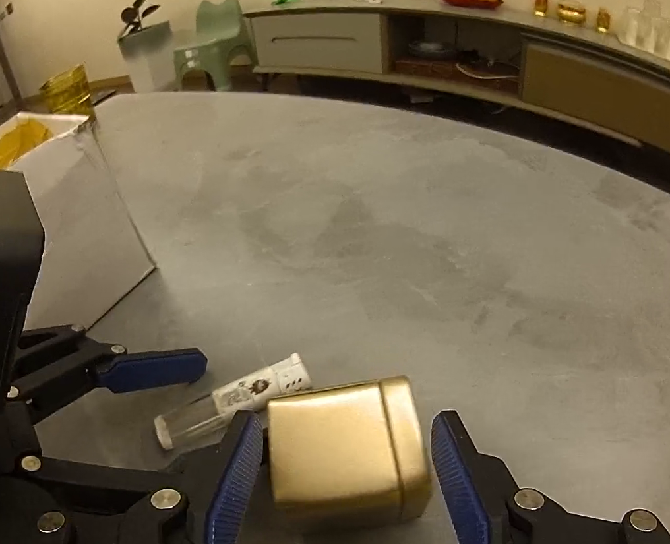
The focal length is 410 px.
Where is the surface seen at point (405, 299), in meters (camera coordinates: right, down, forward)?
(0.040, 0.015, 0.229)

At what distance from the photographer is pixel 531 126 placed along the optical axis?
1.30m

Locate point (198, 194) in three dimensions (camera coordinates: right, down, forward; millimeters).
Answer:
(-119, -70, 340)

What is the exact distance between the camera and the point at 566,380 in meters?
0.18

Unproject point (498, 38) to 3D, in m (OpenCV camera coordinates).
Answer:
(0.618, -0.922, 1.299)

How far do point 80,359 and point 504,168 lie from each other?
335mm

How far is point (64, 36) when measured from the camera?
255.8 cm

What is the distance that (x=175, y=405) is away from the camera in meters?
0.19

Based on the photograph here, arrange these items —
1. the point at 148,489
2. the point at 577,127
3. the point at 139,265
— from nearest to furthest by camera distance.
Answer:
the point at 148,489, the point at 139,265, the point at 577,127

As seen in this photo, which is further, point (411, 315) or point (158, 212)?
point (158, 212)

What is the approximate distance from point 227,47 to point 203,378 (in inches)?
76.33

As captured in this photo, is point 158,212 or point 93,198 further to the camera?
point 158,212

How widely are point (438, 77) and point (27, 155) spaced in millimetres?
1404

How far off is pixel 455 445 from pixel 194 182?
0.34 m

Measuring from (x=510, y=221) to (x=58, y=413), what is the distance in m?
0.33

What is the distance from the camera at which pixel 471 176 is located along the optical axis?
0.32 m

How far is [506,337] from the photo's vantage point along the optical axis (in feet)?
0.67

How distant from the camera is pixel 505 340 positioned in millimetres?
202

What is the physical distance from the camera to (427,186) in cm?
31.0

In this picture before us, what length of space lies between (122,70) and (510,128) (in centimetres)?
274.7

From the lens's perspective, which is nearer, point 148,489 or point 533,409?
point 148,489

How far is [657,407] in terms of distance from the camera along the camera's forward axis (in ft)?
0.52

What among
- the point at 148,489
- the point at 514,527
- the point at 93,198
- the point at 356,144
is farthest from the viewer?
the point at 356,144
